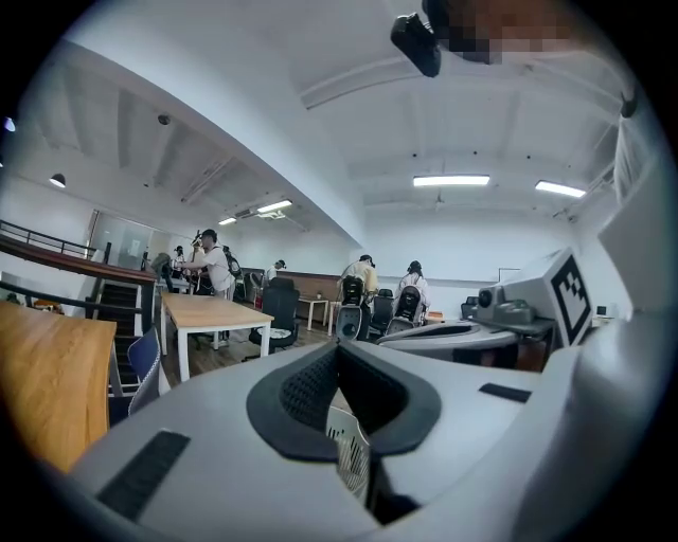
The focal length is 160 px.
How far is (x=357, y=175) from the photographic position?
2676 millimetres

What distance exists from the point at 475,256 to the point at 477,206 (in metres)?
1.062

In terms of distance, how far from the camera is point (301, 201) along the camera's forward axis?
71.34 inches

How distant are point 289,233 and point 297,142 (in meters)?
3.413

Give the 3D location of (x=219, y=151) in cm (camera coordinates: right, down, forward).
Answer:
(-225.1, -222.9, 223.2)

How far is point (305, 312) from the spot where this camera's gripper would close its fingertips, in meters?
3.934

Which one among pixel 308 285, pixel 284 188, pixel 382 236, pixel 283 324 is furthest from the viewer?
pixel 308 285

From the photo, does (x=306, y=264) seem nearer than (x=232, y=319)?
No

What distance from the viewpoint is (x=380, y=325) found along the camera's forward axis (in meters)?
2.851

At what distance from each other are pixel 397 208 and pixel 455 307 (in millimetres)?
2501

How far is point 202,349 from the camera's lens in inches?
58.26

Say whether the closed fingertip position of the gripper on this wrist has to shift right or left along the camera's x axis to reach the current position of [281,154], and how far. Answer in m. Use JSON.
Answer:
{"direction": "left", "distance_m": 0.548}

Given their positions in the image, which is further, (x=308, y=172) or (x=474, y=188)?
(x=474, y=188)

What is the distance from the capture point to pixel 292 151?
1430 millimetres

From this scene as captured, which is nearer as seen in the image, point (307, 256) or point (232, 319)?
point (232, 319)

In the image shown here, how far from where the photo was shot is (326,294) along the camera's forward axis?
386.2 cm

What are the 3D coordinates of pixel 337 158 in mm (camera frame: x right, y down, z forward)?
(-2, -1771, 2274)

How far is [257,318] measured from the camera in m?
1.204

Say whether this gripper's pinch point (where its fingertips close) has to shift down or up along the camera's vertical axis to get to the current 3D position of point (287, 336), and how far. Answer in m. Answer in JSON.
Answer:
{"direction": "down", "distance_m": 0.667}

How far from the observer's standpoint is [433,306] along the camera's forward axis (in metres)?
2.982

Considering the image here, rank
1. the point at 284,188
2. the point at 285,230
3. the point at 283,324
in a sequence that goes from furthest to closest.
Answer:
the point at 285,230 > the point at 283,324 > the point at 284,188

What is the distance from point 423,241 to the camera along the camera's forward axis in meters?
3.219

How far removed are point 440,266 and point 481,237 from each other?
1141 mm

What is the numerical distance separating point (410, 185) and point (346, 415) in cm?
350.7

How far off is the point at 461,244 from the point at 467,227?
422mm

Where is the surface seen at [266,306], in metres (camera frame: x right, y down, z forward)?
(-0.860, 0.467, 1.811)

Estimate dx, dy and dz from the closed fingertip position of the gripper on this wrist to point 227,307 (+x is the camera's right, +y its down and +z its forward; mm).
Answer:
(-1073, 330, 1232)
